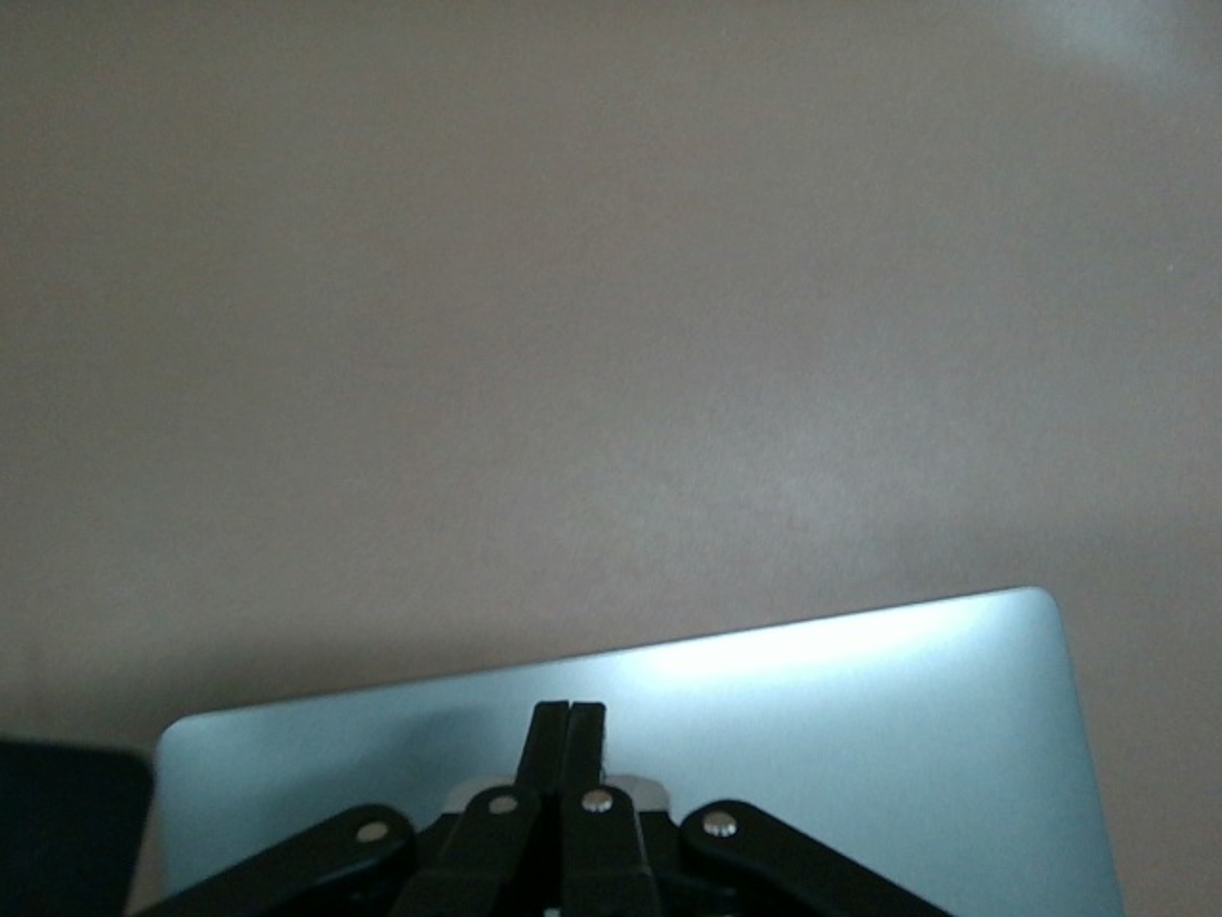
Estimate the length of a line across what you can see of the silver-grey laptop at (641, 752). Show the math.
True size ≈ 31.1 cm
Edges: (157, 752), (1089, 752)
Apparent size = 1089 - 157 = 932 px
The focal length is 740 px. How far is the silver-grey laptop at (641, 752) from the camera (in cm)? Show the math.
Distance = focal length * true size / apparent size = 740 * 31.1 / 932 = 24.7 cm
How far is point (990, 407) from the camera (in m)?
0.28
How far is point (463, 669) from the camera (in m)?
0.24
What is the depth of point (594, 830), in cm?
10.9
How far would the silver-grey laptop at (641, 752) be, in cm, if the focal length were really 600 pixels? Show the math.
Distance = focal length * true size / apparent size = 600 * 31.1 / 932 = 20.0 cm
